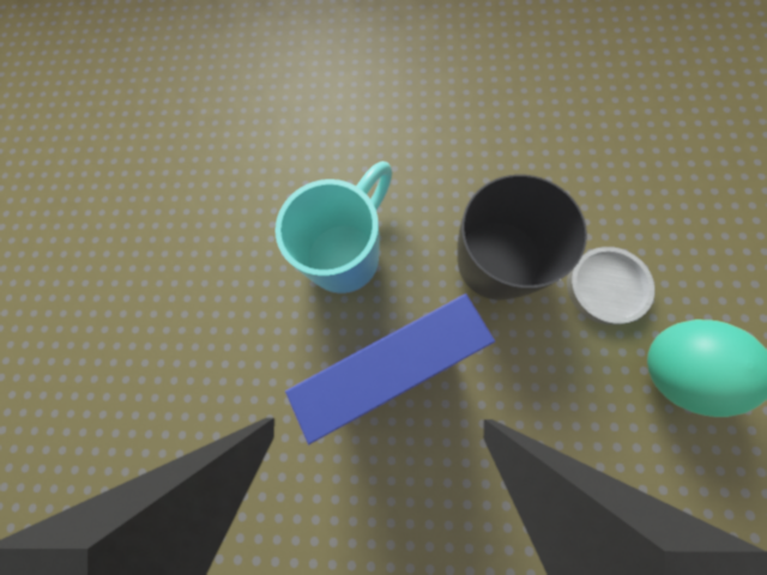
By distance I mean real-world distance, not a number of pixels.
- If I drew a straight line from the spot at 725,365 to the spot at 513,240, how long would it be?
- 6.4 inches
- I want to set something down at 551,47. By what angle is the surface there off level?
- 0°
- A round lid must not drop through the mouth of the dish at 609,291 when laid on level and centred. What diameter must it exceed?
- 2.3 inches
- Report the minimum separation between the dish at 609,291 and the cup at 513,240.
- 0.9 inches
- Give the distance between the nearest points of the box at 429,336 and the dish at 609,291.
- 4.3 inches
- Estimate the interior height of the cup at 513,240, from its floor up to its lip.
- 2.6 inches
